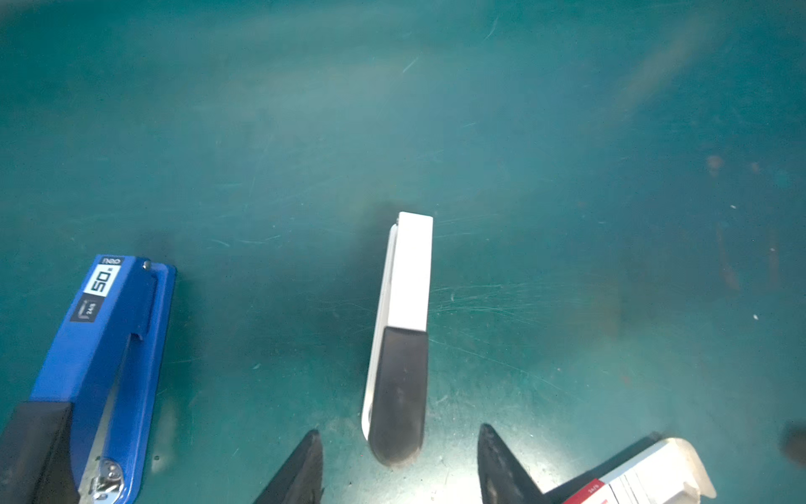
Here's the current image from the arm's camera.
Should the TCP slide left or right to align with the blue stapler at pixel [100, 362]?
left
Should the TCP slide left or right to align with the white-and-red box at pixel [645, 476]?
right
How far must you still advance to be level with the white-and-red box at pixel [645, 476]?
5.5 centimeters
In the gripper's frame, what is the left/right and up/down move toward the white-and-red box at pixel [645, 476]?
right: 18.1 centimeters / down: 12.8 centimeters
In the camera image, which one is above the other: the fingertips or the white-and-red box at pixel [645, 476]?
the fingertips
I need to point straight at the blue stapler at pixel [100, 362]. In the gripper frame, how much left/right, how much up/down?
left: 16.1 centimeters / down: 2.4 centimeters
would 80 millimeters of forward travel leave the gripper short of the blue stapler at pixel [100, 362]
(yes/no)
no
